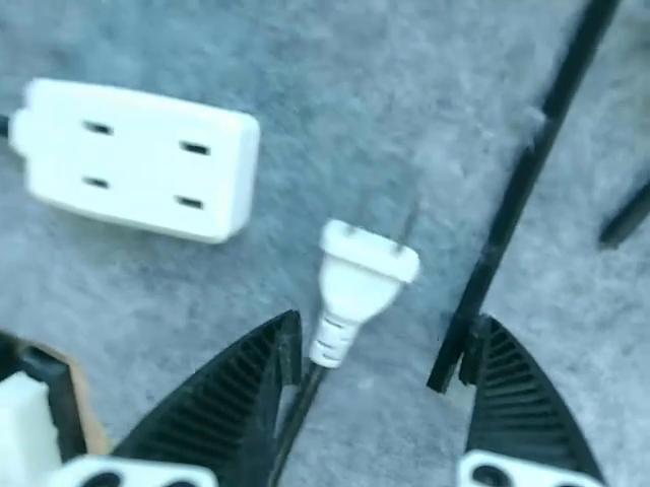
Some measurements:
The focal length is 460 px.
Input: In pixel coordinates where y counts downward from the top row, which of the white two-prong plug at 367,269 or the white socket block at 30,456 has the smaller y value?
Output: the white two-prong plug
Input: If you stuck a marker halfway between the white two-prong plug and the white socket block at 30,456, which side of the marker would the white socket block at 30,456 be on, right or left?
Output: left
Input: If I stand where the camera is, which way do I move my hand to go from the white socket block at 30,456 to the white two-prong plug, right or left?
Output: right
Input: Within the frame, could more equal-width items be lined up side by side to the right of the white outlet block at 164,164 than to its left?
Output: yes
